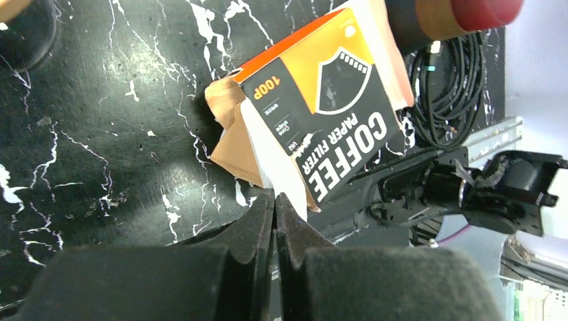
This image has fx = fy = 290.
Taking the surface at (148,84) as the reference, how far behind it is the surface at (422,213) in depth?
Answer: I'd say 17.3 cm.
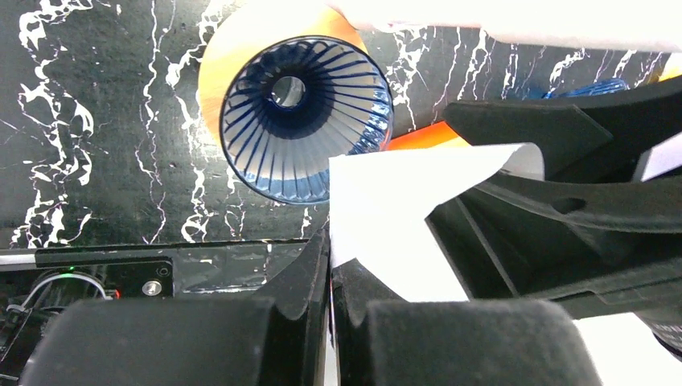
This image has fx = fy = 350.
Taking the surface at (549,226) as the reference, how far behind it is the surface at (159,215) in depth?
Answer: I'd say 25.2 cm.
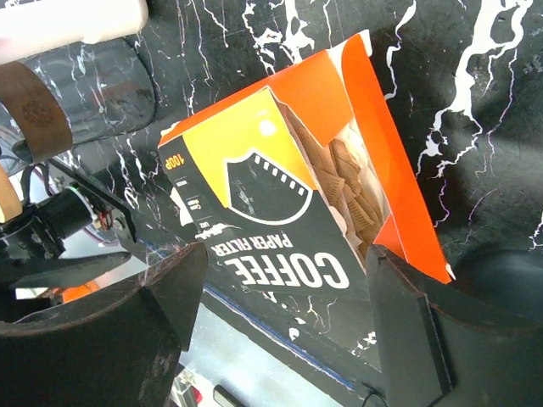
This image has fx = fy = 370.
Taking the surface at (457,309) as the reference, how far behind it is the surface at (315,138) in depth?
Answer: I'd say 11.0 cm.
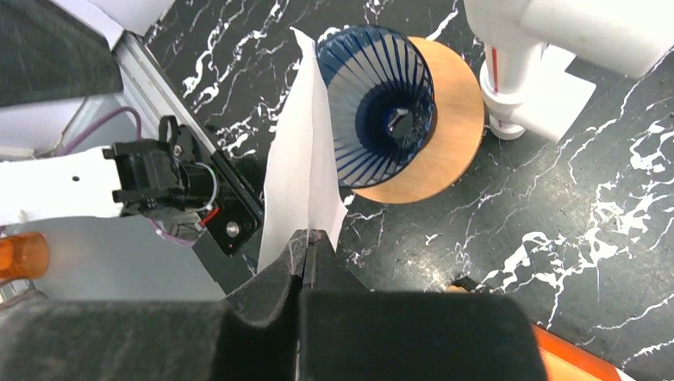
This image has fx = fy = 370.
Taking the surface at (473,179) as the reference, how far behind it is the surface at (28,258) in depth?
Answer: I'd say 27.6 cm.
